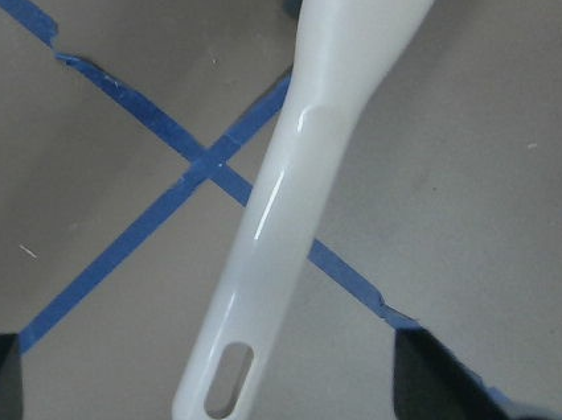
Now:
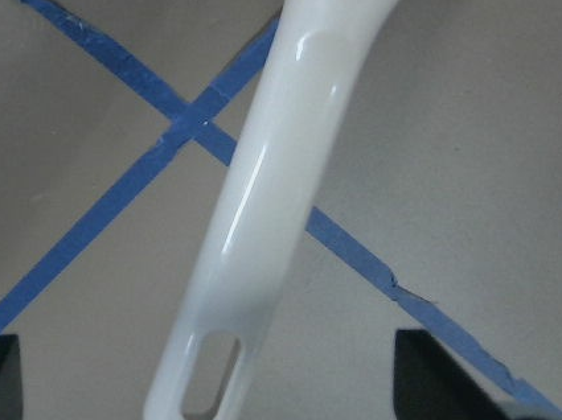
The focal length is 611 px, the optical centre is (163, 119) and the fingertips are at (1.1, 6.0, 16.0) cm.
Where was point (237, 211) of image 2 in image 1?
[251, 245]
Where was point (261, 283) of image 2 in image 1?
[270, 302]
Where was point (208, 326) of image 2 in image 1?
[227, 338]
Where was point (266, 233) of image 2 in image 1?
[274, 264]
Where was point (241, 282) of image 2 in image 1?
[254, 304]
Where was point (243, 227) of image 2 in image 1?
[257, 257]
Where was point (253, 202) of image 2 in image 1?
[264, 238]
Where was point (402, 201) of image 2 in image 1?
[388, 232]
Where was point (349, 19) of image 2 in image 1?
[344, 94]
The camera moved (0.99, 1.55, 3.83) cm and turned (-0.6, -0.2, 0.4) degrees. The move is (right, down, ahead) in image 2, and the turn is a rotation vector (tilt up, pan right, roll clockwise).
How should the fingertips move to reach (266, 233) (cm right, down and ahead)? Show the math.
In image 1: (274, 264)
Lens distortion: small
Corrected for the turn = (274, 264) rotated by (0.6, 0.2, -0.4) degrees = (277, 257)
Shift in y = 257 - 233 = 24 px
Pixels from centre = 257 - 119 = 138 px
Depth = (focal length · move down - pixels from centre · move ahead) / shift = (611 · 1.55 - 138 · 3.83) / 24 = (947.05 - 528.54) / 24 = 418.51 / 24 = 17.4 cm
Right of the camera = (x - centre x) · depth / focal length = (266 - 163) · 17.4 / 611 = 2.9 cm
Down from the camera = (y - centre y) · depth / focal length = (233 - 119) · 17.4 / 611 = 3.2 cm
Offset = (right, down, depth) - fingertips = (2.9, 3.2, 17.4) - (1.1, 6.0, 16.0) = (1.8, -2.8, 1.4) cm
Between the fingers? no
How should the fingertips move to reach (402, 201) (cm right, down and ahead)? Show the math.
In image 1: (388, 232)
Lens distortion: small
Corrected for the turn = (388, 232) rotated by (0.6, 0.2, -0.4) degrees = (391, 224)
Shift in y = 224 - 201 = 23 px
Pixels from centre = 224 - 119 = 105 px
Depth = (focal length · move down - pixels from centre · move ahead) / shift = (611 · 1.55 - 105 · 3.83) / 23 = (947.05 - 402.15) / 23 = 544.9 / 23 = 23.7 cm
Right of the camera = (x - centre x) · depth / focal length = (402 - 163) · 23.7 / 611 = 9.3 cm
Down from the camera = (y - centre y) · depth / focal length = (201 - 119) · 23.7 / 611 = 3.2 cm
Offset = (right, down, depth) - fingertips = (9.3, 3.2, 23.7) - (1.1, 6.0, 16.0) = (8.2, -2.8, 7.7) cm
Between the fingers? no
